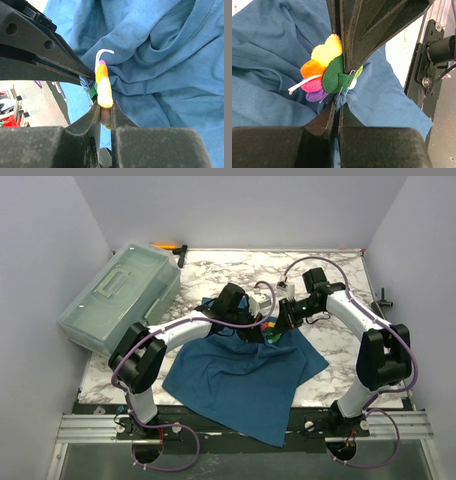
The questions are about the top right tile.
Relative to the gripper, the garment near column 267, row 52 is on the left.
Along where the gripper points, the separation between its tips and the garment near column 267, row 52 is 0.08 metres.
